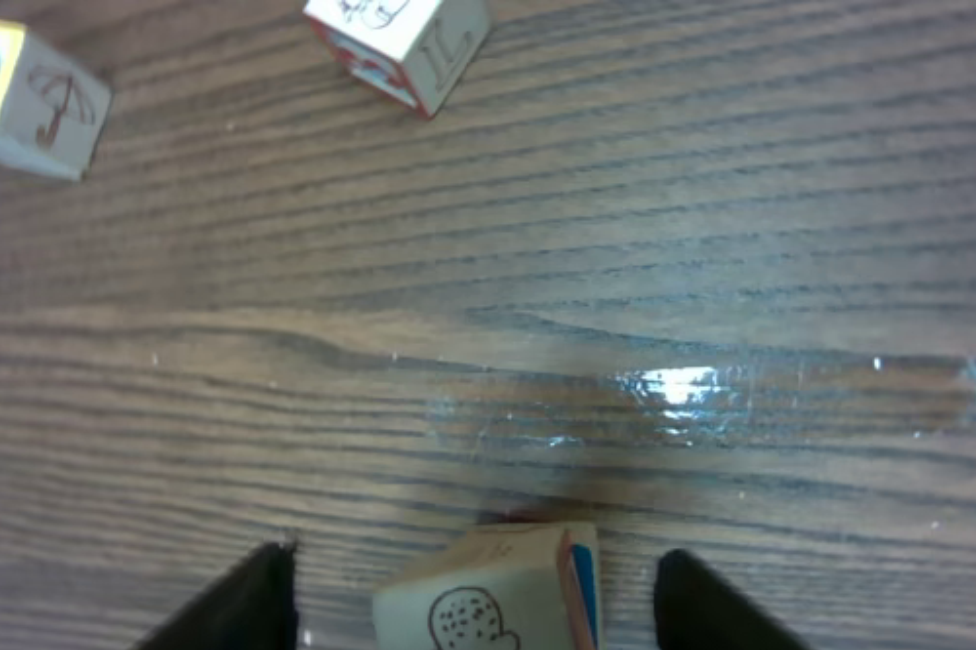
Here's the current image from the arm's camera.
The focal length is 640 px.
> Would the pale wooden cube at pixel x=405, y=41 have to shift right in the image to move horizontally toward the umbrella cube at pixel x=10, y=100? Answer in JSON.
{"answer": "no"}
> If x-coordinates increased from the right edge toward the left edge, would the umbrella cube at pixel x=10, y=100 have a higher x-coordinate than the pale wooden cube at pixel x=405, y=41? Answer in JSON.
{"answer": "yes"}
